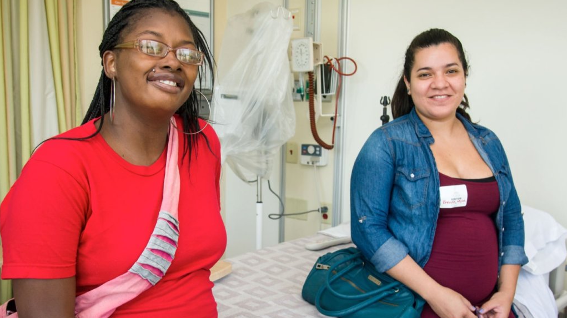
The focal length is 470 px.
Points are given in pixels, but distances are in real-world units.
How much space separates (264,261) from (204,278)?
0.91 m

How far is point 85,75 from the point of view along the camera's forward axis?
2.67 metres

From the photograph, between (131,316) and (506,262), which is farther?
(506,262)

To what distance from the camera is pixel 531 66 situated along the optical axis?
80.2 inches

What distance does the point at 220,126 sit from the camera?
92.1 inches

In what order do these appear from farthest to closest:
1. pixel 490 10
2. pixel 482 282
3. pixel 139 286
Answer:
pixel 490 10
pixel 482 282
pixel 139 286

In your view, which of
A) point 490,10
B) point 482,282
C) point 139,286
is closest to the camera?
point 139,286

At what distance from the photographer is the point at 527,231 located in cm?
181

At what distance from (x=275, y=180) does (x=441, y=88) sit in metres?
1.81

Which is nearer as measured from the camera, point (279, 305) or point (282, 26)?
point (279, 305)

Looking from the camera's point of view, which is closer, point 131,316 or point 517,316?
point 131,316

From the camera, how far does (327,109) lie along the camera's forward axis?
2.79 meters

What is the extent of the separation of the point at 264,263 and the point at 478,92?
1.26m

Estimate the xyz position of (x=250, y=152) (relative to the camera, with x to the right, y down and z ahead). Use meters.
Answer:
(-0.17, -0.03, 2.41)

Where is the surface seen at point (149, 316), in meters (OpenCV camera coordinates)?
(-0.28, 0.32, 0.97)

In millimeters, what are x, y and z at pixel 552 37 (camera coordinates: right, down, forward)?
(1143, -516, 1976)

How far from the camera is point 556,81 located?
6.47ft

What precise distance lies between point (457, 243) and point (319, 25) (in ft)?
5.82

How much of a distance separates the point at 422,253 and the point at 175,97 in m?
0.83

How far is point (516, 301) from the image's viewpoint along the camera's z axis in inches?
61.4

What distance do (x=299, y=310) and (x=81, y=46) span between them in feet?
6.53

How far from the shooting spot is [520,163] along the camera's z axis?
2.09 metres

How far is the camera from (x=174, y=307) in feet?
3.29
